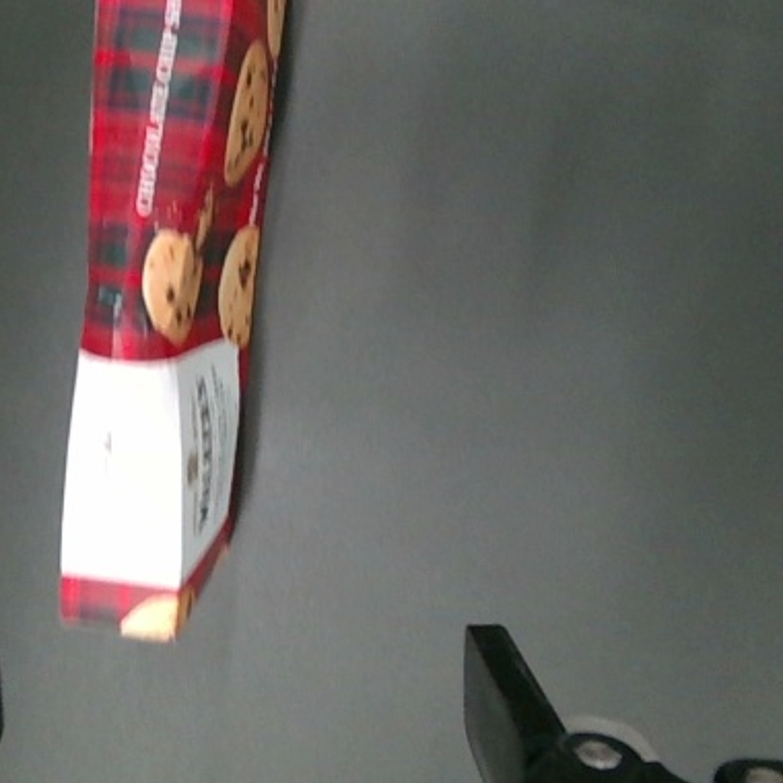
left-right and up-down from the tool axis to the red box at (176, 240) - 1.9 cm left / 7.9 cm up
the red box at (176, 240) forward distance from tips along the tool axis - 8.2 cm
